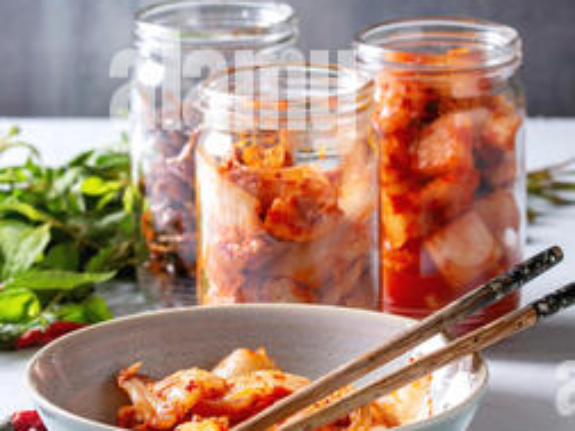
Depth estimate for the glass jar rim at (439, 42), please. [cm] About 122.7 cm.
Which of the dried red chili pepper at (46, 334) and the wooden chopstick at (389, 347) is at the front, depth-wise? The wooden chopstick.
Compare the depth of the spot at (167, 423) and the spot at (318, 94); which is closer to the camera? The spot at (167, 423).
